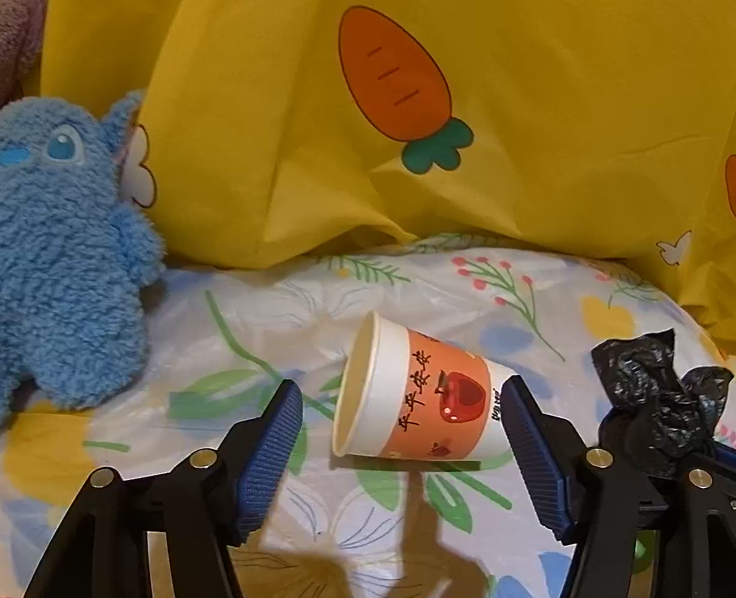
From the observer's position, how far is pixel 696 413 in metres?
0.109

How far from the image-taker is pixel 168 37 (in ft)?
0.486

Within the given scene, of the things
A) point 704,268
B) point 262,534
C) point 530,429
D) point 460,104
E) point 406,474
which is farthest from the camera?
point 704,268

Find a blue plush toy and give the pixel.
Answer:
[32, 264]

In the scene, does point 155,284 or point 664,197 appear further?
point 664,197

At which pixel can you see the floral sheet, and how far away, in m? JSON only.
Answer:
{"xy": [259, 326], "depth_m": 0.233}

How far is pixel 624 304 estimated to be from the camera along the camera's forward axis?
321 millimetres

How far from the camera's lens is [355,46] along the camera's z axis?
230 millimetres

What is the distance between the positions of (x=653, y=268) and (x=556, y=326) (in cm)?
20.5

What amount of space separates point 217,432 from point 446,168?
28.3cm

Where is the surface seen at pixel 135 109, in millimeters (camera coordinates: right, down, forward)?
(-158, -123, 191)

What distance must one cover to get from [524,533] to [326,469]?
0.355 ft

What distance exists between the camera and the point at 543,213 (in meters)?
0.324

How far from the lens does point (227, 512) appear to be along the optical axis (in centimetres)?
6.6

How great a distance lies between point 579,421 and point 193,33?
1.094ft

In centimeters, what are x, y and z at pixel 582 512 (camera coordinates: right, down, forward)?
(4.3, 4.5, 5.9)

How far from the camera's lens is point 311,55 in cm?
20.6

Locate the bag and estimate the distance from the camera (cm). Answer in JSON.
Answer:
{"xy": [662, 399], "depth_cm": 12.0}

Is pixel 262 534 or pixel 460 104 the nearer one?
pixel 262 534

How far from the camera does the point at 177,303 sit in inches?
8.95
